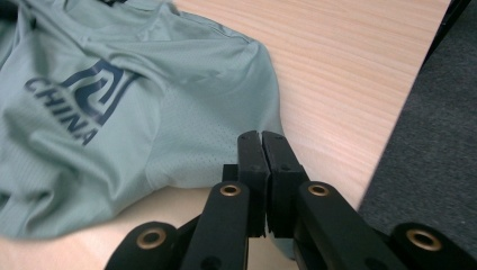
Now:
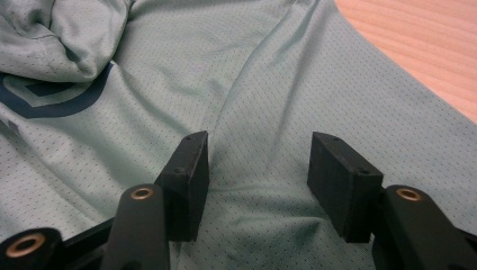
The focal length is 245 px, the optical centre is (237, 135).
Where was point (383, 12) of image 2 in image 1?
[327, 50]
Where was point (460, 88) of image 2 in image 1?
[366, 104]
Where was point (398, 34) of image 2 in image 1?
[334, 66]
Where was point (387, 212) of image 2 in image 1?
on the gripper
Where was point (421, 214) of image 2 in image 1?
on the gripper
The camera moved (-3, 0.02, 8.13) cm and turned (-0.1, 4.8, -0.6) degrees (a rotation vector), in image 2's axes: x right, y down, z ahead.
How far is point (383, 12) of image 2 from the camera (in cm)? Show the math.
Match in image 1: (327, 50)
Lens distortion: small
Without the rotation = (327, 50) rotated by (0.1, -4.8, 0.6) degrees = (305, 53)
Shift in x = 305 - 383 = -78 px
Pixels from centre = 305 - 237 = 68 px
Depth = (focal length * move right - pixels from centre * move ahead) / shift = (245 * (-3) - 68 * 8.13) / (-78) = (-735 - 552.84) / (-78) = -1287.84 / (-78) = 16.5 cm
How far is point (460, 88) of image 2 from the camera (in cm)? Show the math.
Match in image 1: (366, 104)
Lens distortion: small
Without the rotation = (366, 104) rotated by (0.1, -4.8, 0.6) degrees = (341, 106)
Shift in x = 341 - 460 = -119 px
Pixels from centre = 341 - 237 = 104 px
Depth = (focal length * move right - pixels from centre * move ahead) / shift = (245 * (-3) - 104 * 8.13) / (-119) = (-735 - 845.52) / (-119) = -1580.52 / (-119) = 13.3 cm
